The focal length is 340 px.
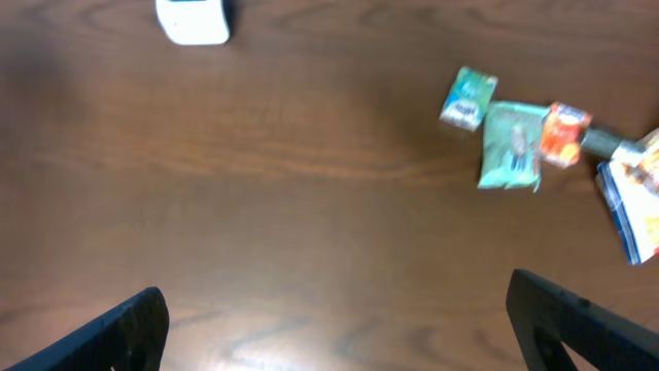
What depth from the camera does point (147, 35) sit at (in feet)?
1.703

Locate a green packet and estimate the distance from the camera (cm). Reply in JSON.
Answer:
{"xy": [469, 98], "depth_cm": 45.3}

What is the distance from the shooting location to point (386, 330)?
413mm

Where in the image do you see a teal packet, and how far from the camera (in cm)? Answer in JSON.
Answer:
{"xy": [512, 146], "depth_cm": 43.1}

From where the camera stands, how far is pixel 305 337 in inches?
16.26

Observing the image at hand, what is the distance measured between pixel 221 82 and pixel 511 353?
0.531 metres

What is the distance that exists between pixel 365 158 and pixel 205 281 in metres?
0.268

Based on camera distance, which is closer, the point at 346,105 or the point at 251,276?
the point at 251,276

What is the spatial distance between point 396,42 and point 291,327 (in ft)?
1.416

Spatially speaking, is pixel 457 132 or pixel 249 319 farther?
pixel 457 132

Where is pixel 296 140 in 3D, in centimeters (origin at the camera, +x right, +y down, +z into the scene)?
(-4.3, -6.2, 47.4)

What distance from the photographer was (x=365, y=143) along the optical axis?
0.471 m

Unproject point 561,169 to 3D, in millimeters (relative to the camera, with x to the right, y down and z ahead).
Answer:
(324, -20, 456)

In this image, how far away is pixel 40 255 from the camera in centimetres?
44.4

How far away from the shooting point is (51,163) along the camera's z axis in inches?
18.63

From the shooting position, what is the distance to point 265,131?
0.478m

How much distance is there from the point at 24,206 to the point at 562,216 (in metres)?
0.735

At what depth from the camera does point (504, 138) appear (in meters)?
0.439

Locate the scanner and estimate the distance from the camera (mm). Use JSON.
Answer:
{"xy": [193, 21], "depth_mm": 459}

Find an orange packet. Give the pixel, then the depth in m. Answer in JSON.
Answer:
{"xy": [565, 134], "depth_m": 0.439}
